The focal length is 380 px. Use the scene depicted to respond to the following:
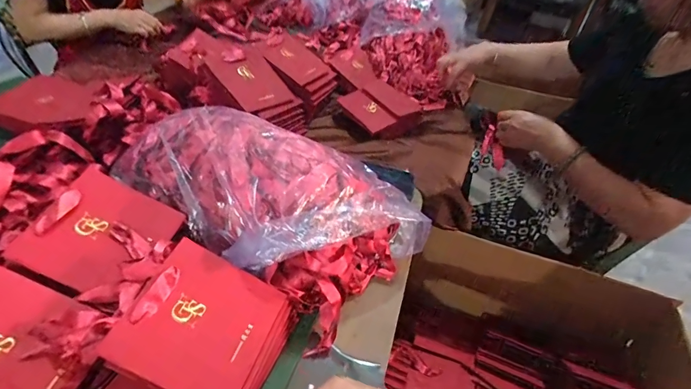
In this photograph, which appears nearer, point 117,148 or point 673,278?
point 117,148

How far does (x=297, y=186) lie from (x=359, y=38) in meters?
0.833

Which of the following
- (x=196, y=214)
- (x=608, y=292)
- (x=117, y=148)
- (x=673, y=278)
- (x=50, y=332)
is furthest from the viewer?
(x=673, y=278)

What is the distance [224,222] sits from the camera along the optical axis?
501 mm

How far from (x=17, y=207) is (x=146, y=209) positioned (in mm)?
171

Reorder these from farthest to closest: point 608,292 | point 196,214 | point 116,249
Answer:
1. point 608,292
2. point 196,214
3. point 116,249

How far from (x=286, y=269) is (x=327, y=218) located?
8.6cm

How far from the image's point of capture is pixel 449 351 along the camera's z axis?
85.2 cm

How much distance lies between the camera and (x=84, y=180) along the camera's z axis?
47.6 cm

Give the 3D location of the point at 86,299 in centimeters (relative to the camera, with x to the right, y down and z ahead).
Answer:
(-28.7, 11.7, 41.8)

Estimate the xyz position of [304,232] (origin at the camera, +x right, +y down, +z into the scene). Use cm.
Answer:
(-4.8, 4.4, 43.8)

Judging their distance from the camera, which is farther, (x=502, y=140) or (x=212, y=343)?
(x=502, y=140)

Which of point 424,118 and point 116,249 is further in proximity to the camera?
point 424,118

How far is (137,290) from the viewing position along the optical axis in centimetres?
40.4

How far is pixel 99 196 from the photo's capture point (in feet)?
1.579

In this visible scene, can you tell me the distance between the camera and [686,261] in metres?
1.282

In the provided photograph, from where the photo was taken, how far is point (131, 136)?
0.641 m

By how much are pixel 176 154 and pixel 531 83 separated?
3.488ft

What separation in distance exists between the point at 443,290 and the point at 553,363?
267mm

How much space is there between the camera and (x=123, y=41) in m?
1.024

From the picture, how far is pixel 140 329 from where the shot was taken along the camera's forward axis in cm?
37.6

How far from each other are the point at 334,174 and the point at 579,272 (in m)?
0.550

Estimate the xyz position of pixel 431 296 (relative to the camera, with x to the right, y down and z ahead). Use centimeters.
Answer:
(21.9, 26.1, 96.3)
